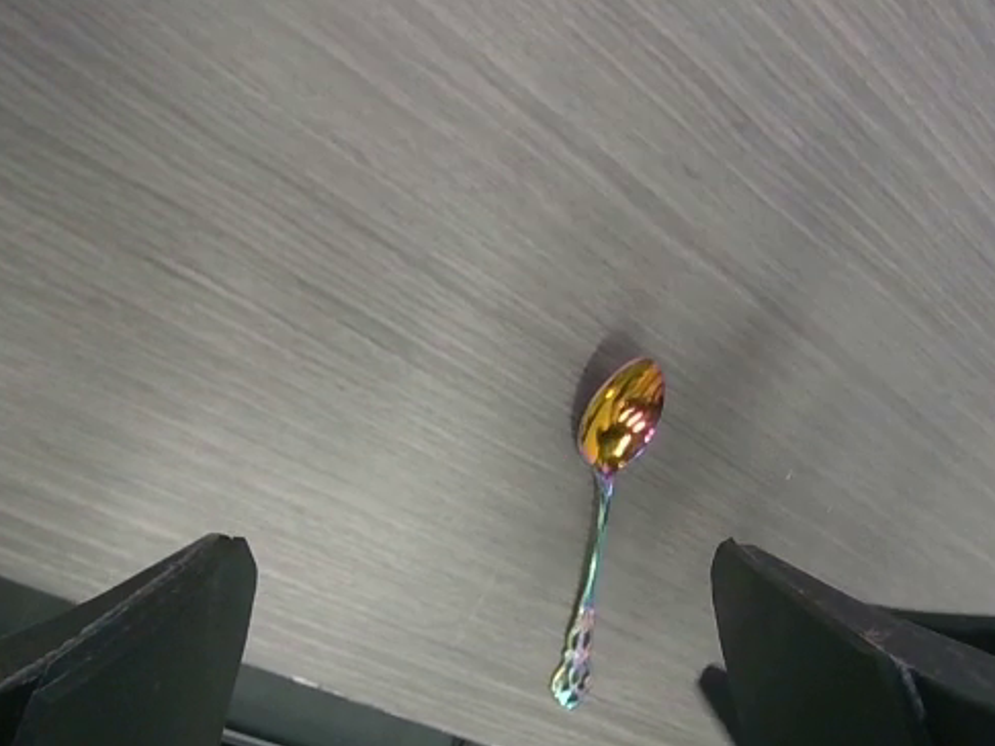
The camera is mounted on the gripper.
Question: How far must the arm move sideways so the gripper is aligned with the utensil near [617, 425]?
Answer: Right by 4.9 cm.

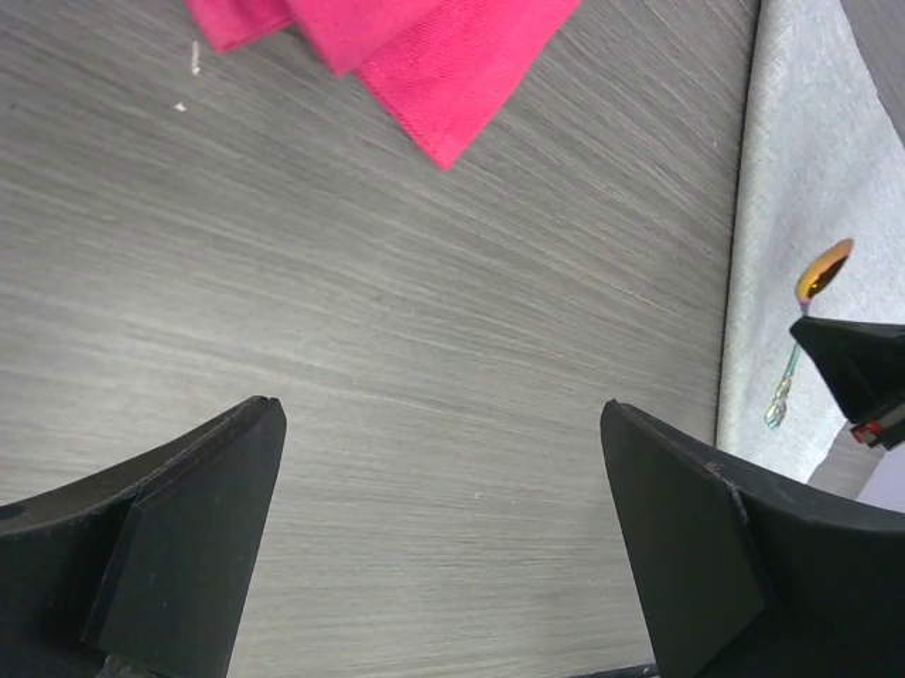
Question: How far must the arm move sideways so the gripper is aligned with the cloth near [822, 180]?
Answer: Right by 27.8 cm.

